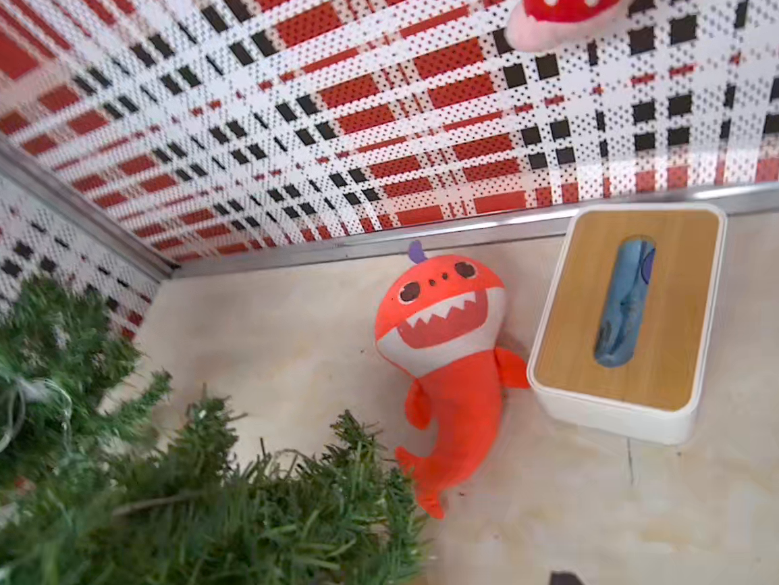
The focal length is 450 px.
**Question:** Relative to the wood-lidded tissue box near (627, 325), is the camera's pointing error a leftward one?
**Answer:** yes

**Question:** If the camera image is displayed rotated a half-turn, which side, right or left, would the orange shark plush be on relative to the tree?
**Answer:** left

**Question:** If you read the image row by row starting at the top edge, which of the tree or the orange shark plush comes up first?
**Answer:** the orange shark plush

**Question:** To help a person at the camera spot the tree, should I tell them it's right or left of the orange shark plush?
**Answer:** left

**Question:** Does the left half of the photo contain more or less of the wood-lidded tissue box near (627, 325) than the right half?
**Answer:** less

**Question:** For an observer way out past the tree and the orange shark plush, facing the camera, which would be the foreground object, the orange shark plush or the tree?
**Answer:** the orange shark plush

